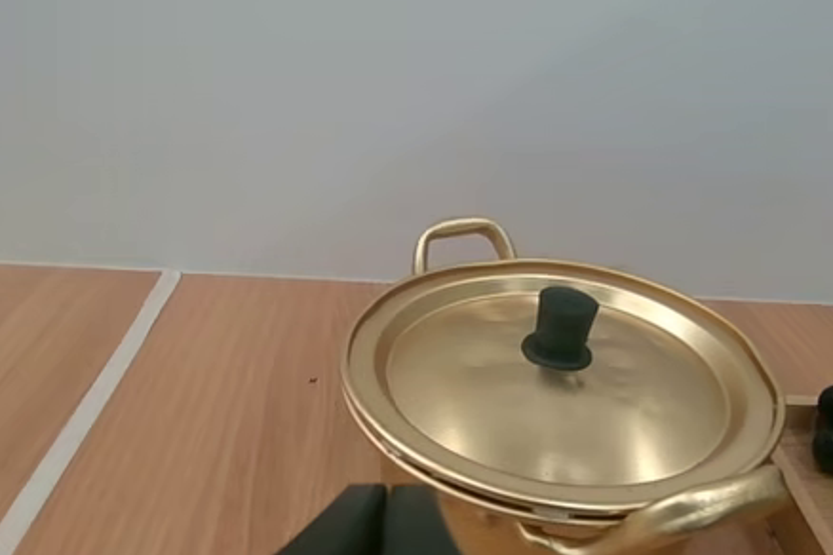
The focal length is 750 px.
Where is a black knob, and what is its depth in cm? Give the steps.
Location: (565, 329)
Opposite edges: (553, 368), (566, 286)
Span in the image = sqrt((566 - 553)^2 + (368 - 286)^2) = 83 px
Physical span ≈ 3.2 cm
Distance from the camera = focal length * physical span / span in the image = 750 * 3.2 / 83 = 28.9 cm
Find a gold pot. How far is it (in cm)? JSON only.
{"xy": [561, 451], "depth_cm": 25.0}
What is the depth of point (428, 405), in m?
0.27
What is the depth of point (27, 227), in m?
0.47
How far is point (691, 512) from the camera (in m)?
0.21
